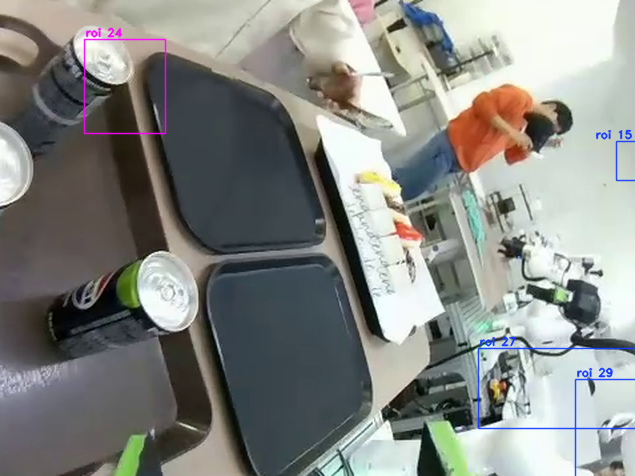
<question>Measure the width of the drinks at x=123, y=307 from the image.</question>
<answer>Approximately 47 mm.</answer>
